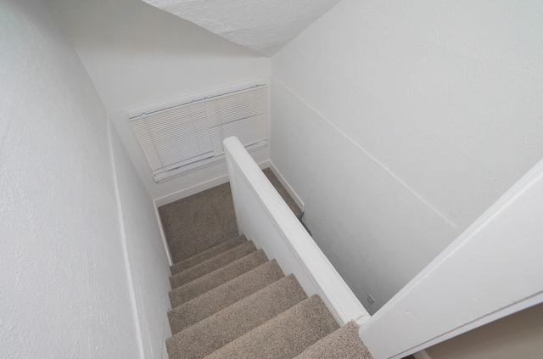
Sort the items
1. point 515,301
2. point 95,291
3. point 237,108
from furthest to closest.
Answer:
point 237,108 → point 95,291 → point 515,301

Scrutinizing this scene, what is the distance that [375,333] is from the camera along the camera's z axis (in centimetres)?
80

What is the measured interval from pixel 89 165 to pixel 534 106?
4.97ft

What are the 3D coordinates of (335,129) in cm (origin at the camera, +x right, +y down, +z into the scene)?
(44, -34, 167)

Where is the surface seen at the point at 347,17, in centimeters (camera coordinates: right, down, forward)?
(40, -86, 129)

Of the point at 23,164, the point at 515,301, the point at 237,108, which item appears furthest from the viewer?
the point at 237,108

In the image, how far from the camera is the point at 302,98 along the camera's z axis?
1984mm

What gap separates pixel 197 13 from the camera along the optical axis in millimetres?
1148

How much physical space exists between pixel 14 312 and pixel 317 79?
176 cm

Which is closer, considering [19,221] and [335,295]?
[19,221]

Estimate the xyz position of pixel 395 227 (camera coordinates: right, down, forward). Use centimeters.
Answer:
(71, 28, 139)

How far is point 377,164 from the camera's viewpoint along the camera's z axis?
4.57 feet

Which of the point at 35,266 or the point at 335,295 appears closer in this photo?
the point at 35,266

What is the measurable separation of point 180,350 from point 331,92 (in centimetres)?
168

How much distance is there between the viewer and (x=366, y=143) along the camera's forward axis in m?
1.44

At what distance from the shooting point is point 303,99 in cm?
198

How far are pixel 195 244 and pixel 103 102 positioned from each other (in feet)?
5.12

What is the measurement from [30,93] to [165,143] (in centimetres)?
165

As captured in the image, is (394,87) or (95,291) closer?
(95,291)

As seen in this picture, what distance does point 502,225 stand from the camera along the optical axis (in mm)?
372

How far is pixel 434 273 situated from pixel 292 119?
6.29 ft

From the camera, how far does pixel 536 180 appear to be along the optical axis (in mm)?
326

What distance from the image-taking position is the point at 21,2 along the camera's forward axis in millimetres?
889
